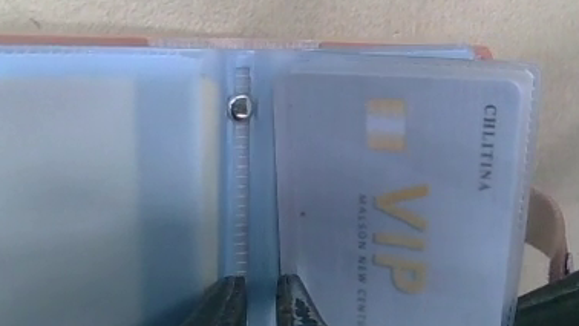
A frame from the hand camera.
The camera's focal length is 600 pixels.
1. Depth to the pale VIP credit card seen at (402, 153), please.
That's 12.8cm.
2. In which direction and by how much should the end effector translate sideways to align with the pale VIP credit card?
3.2cm right, roughly.
